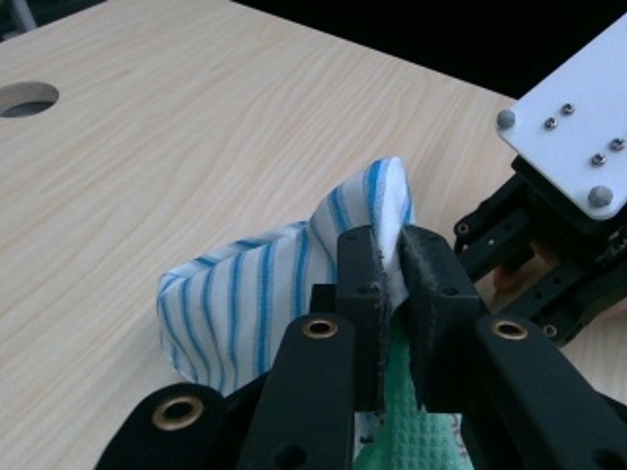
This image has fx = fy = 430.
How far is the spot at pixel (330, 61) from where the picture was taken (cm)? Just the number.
41.3
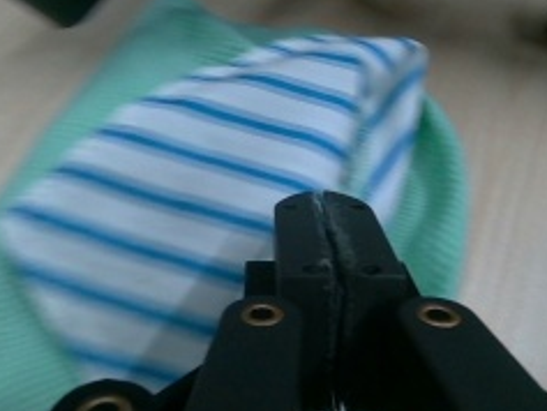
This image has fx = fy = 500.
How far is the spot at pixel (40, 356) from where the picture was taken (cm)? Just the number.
12.3
